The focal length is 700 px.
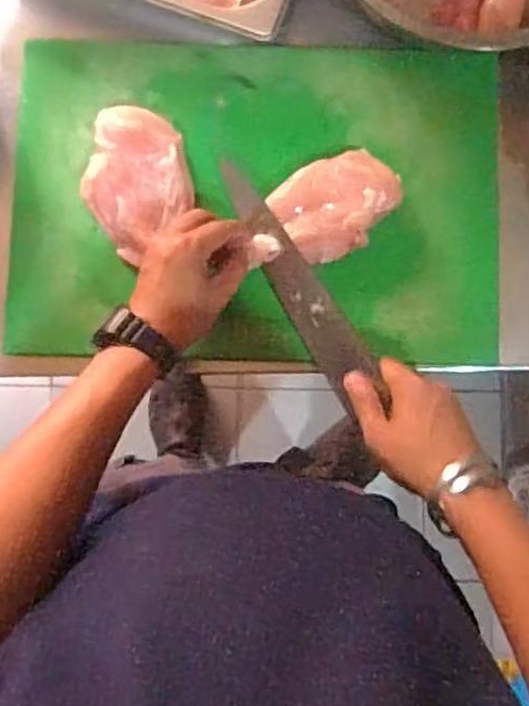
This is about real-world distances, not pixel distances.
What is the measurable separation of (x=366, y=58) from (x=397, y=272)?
0.20m

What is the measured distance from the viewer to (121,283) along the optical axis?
0.64 m

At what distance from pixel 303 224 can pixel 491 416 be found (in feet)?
2.96

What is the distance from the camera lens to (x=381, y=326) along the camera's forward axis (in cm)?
63.7

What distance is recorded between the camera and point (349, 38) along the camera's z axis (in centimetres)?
61.9

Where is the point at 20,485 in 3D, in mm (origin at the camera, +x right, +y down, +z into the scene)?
(-157, 83, 460)

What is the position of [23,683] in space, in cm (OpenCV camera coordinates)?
(-13.8, 18.6, 41.8)

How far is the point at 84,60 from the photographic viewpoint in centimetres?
64.2

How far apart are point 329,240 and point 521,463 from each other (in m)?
0.91

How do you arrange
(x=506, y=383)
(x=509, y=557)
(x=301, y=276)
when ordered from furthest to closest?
(x=506, y=383), (x=301, y=276), (x=509, y=557)

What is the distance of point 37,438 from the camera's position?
47.7cm

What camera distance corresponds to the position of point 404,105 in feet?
2.01

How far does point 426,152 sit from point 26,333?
39.4 centimetres

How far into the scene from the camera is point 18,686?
413mm

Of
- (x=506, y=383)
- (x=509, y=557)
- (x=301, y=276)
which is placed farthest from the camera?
(x=506, y=383)

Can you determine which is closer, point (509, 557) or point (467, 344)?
point (509, 557)

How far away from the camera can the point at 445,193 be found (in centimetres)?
62.2

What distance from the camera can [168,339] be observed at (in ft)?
1.84

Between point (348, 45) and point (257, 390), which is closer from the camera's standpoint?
point (348, 45)

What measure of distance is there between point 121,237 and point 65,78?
163mm

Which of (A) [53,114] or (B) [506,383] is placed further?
(B) [506,383]

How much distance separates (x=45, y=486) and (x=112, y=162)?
294 mm

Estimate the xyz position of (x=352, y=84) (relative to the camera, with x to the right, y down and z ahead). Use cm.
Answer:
(8.1, -24.7, 62.4)
